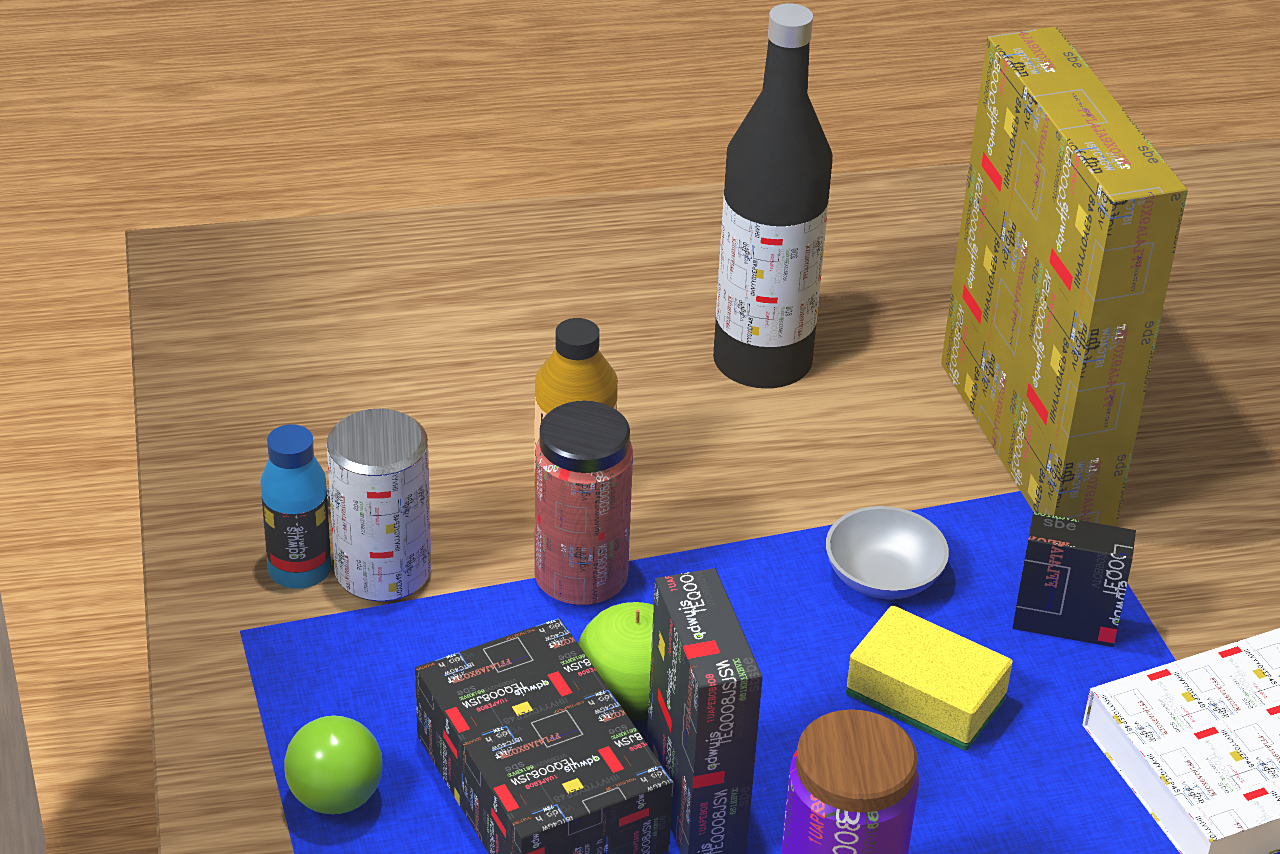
dist the spot at pixel column 707, row 270 to the can seen at column 380, row 504 (centimeters)? A rough figure will do. Say it as you would aloud.
Forty-six centimetres

Identify whichever of the jar seen at column 851, row 787 and the can seen at column 380, row 504 lies farther from the camera.
The can

Need the closer of the box seen at column 1059, row 275 and the spot at pixel column 707, row 270 to the camera.
The box seen at column 1059, row 275

Of the spot at pixel column 1194, row 477 and the spot at pixel column 662, row 55, is the latter farther from the camera?
Yes

How far off is the spot at pixel column 1246, row 129 from whoever took this picture (centimeters)? A rough figure will do. Say it as you would aloud.
Three hundred fifty-three centimetres

closer one? the spot at pixel column 1036, row 679 / the spot at pixel column 969, row 109
The spot at pixel column 1036, row 679

Depth estimate for the spot at pixel column 845, row 178, please. (Unit: centimeters) A rough figure will do. Say it as you would aloud.
Two hundred twelve centimetres

Tell me how far it is between the jar seen at column 851, row 787 and the box seen at column 1059, row 275. (Unit: centimeters) A rough figure will do. Say it as you would aloud.
Forty-five centimetres

